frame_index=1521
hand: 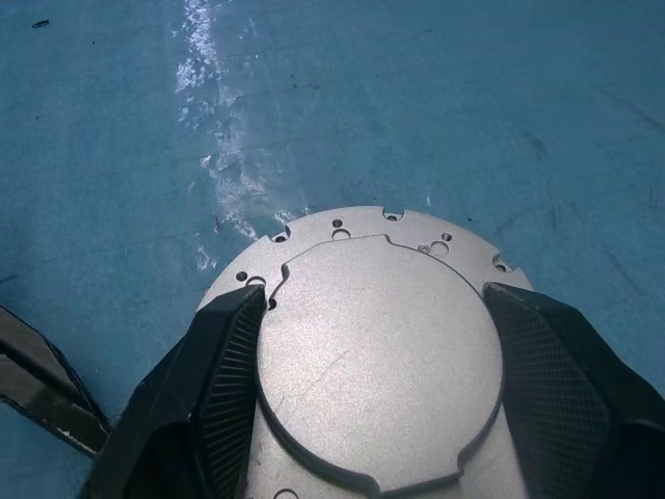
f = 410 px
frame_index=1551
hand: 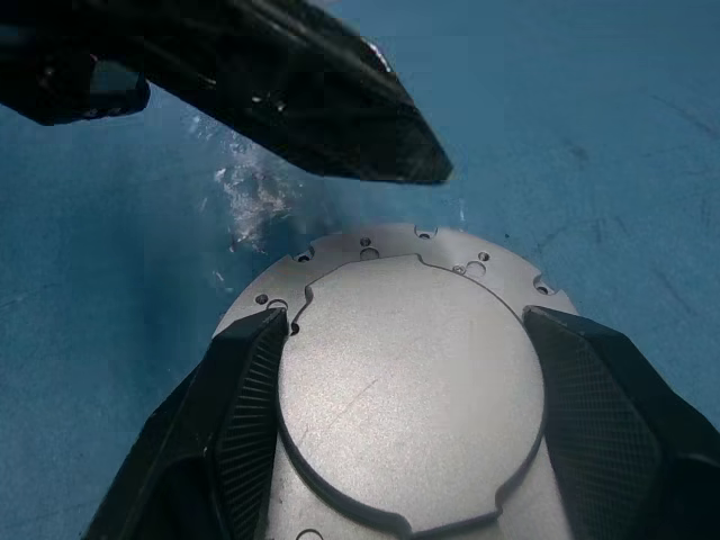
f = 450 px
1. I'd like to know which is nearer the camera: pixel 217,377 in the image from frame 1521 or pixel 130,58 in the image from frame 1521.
Pixel 217,377 in the image from frame 1521.
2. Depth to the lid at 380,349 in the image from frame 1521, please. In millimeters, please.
91 mm.
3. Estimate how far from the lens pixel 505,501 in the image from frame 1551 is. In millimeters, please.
80 mm.
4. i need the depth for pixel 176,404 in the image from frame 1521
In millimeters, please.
62 mm.
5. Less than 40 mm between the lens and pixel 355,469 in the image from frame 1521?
No.
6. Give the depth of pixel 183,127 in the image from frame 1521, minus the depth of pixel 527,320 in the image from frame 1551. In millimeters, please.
83 mm.
